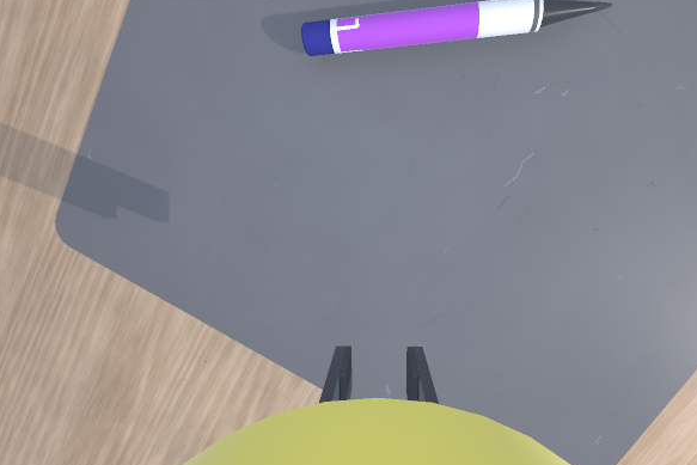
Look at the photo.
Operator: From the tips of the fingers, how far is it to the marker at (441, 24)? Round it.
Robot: about 14 centimeters
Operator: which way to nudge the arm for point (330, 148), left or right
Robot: left
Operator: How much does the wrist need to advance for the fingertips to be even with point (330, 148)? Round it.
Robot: about 7 centimeters
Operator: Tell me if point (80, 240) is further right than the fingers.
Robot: no
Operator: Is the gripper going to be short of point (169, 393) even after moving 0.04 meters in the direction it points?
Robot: yes
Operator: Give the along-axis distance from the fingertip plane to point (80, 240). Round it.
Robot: about 9 centimeters
